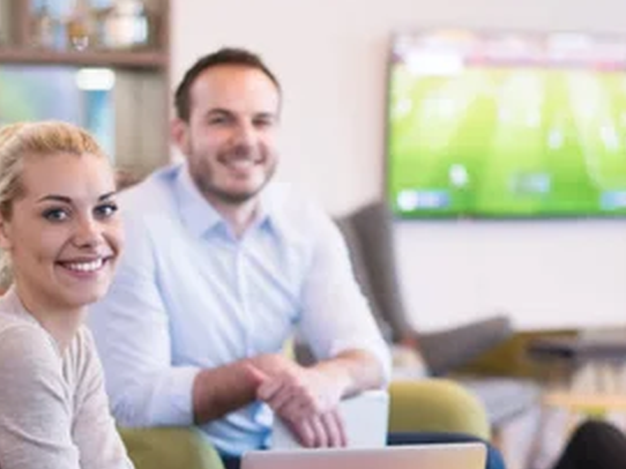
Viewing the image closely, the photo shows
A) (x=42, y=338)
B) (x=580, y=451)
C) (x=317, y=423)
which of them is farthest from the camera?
(x=580, y=451)

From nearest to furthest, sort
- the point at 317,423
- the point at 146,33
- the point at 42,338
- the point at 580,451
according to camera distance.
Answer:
1. the point at 42,338
2. the point at 317,423
3. the point at 580,451
4. the point at 146,33

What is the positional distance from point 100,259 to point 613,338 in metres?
3.79

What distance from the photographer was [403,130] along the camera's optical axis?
4942 mm

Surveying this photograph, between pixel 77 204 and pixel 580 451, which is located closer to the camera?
pixel 77 204

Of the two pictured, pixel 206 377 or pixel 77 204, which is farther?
pixel 206 377

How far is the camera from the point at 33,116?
480 centimetres

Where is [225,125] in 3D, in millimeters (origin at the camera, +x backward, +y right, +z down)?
(-2426, -120, -149)

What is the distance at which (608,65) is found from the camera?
5199 millimetres

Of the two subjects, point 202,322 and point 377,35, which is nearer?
point 202,322

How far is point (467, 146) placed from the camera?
199 inches

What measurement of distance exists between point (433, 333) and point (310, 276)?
2.18 metres

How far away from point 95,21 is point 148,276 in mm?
2365

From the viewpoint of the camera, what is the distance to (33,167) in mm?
1654

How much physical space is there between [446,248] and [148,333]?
2.77 metres

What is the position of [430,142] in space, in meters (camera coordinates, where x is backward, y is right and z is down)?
(-4.98, 0.33, -0.26)

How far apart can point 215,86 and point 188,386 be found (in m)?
0.42

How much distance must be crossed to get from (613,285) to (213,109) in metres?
3.04

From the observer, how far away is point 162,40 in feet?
15.2

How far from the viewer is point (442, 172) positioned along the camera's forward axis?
5.00 meters

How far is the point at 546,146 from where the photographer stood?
16.9 feet

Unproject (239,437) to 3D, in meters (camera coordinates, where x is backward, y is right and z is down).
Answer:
(-2.47, -0.10, 0.28)

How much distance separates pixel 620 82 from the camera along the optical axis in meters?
5.22
